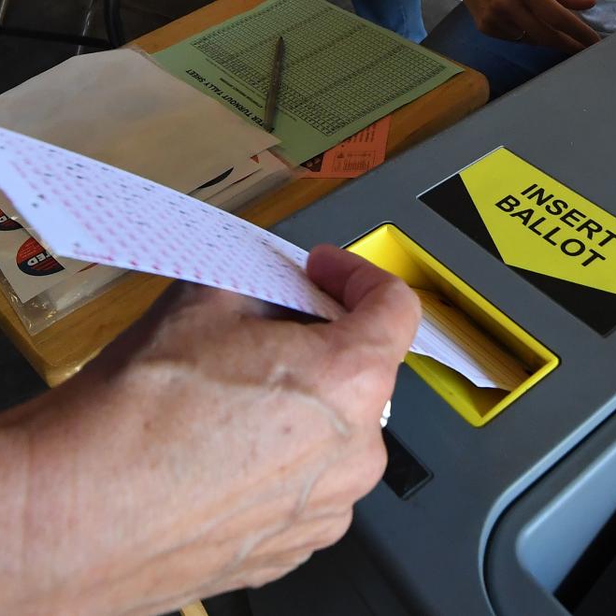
**Find the difference in distance from the camera, the pen at (x=274, y=85) versus the ballot slot at (x=461, y=321). Roughly is fine. Don't use digits.**
thirty-three centimetres

**Find the difference in distance from the camera, the yellow insert ballot sticker at (x=556, y=237) versus the white ballot paper at (x=168, y=235). Roughly is fine. Don't use digits.**
sixteen centimetres

**Find the difference in distance from the camera, pixel (x=492, y=155) versus pixel (x=222, y=397). Roughly is fine. Don't use digits.**
twenty-two centimetres

**Find the difference in distance from the camera, pixel (x=299, y=16) versus pixel (x=551, y=249). Roughly is fine. Don't use digits.**
forty-six centimetres

**I'd like to know the distance between the yellow insert ballot sticker at (x=556, y=237) and the pen at (x=274, y=85). Roughly is fine. Don't use digits.**
forty-four centimetres

